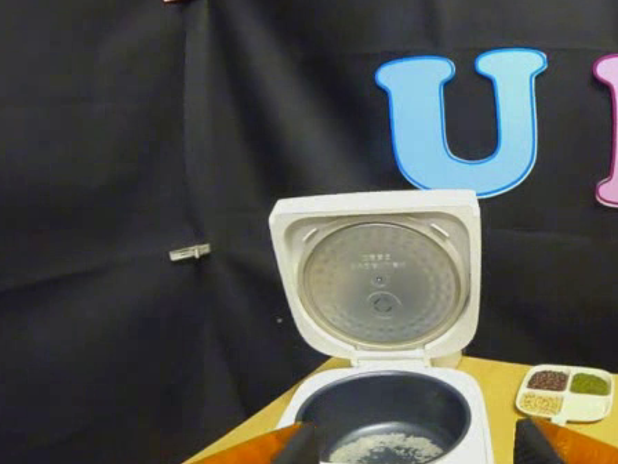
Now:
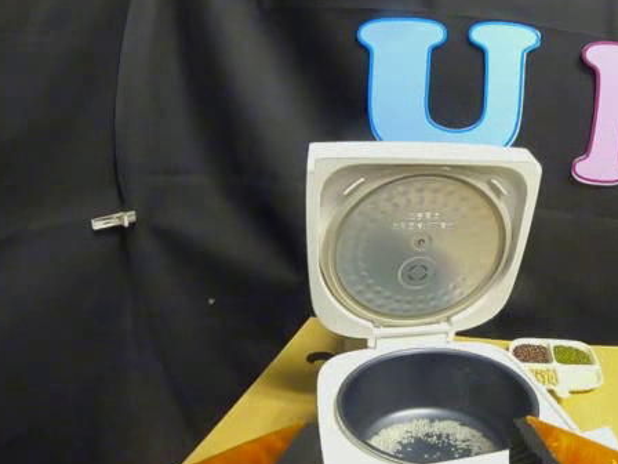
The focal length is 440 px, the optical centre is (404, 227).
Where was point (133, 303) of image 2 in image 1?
[210, 320]
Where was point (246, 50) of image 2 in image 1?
[286, 100]
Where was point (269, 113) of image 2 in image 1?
[311, 156]
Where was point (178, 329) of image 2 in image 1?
[250, 344]
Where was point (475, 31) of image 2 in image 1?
[481, 61]
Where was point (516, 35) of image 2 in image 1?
[522, 60]
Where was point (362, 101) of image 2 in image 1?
[388, 141]
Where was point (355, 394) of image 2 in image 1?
[319, 408]
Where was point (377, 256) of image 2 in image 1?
[345, 291]
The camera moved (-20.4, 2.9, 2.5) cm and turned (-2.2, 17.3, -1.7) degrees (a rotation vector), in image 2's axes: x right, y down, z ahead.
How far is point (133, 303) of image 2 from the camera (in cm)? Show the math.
Same point in image 1: (210, 320)
Lens distortion: too large to triangulate
Depth ≈ 84.3 cm
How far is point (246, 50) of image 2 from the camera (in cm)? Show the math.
Same point in image 1: (286, 100)
Lens distortion: too large to triangulate
Depth ≈ 77.3 cm
